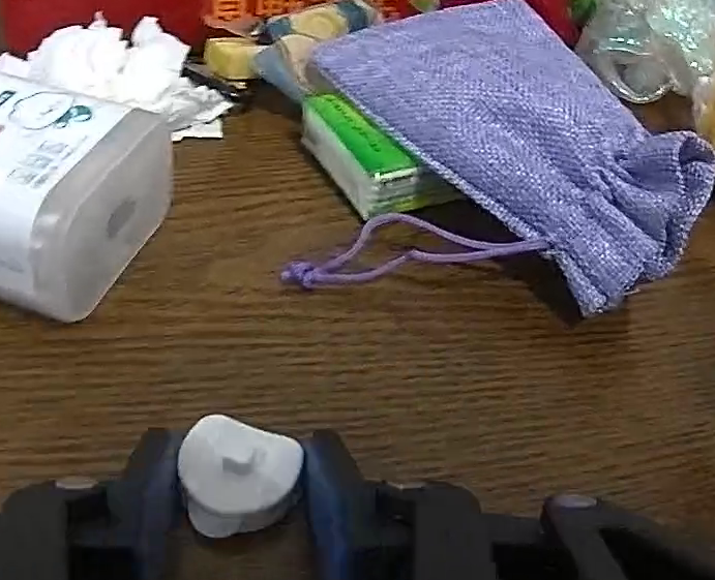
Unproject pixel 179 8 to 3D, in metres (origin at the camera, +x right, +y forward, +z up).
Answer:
(-0.073, 0.304, 0.118)

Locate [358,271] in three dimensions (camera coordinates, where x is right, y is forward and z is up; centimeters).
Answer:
(0.0, 22.9, 0.5)

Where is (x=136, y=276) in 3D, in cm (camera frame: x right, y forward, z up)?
(-6.4, 21.7, 0.4)

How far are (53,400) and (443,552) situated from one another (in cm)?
12.8

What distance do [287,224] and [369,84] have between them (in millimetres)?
56

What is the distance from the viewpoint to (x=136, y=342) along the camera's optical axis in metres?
0.199

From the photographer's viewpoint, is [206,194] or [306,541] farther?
[206,194]

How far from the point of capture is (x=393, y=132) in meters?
0.243

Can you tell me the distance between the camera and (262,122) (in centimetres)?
28.3

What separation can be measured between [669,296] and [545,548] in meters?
0.163

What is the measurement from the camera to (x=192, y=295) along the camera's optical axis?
21.5cm

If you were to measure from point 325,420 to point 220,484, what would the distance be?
0.134 ft

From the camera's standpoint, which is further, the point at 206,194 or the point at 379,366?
the point at 206,194

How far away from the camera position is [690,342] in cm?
22.2

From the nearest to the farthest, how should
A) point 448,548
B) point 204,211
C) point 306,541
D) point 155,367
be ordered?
1. point 448,548
2. point 306,541
3. point 155,367
4. point 204,211

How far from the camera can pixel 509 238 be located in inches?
9.78

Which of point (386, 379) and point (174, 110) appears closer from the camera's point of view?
point (386, 379)

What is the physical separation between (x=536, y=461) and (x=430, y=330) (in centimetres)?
4.9

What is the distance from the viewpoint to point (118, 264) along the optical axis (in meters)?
0.211

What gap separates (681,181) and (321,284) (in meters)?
0.109

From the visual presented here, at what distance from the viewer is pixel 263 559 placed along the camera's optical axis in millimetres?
157

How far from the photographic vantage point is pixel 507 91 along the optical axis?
237 millimetres

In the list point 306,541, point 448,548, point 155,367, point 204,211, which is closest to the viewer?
point 448,548
